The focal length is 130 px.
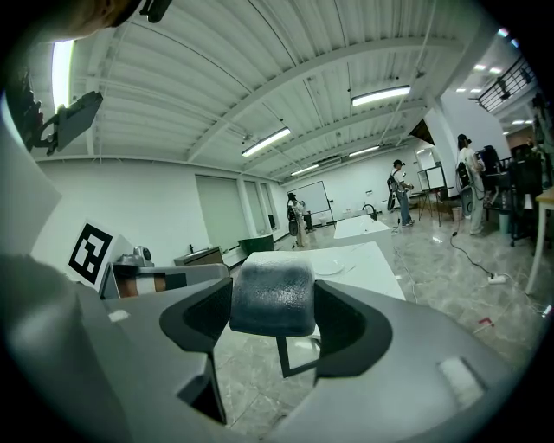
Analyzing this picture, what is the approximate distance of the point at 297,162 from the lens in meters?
4.841

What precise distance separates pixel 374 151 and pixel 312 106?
3670mm

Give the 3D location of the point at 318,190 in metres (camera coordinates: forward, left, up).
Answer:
(3.792, -1.287, 0.794)

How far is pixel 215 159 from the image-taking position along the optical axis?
3.162 metres

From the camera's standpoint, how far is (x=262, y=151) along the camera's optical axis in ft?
11.469

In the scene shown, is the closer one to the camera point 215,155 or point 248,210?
point 215,155

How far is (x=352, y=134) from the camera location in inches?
130.26

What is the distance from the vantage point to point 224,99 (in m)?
1.475

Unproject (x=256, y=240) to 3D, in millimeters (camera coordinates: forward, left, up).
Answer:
(3341, 490, -601)

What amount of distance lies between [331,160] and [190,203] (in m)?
4.965

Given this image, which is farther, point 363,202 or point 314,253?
point 363,202

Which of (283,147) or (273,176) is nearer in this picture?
(283,147)

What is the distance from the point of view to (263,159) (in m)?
3.714

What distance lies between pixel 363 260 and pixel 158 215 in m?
2.964

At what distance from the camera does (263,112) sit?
6.550 feet

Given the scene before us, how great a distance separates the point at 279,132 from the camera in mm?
2220

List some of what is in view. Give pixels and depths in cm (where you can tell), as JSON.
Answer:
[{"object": "block", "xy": [270, 298]}, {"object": "plate", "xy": [328, 270], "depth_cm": 59.5}]

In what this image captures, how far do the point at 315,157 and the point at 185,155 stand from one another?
4.177m
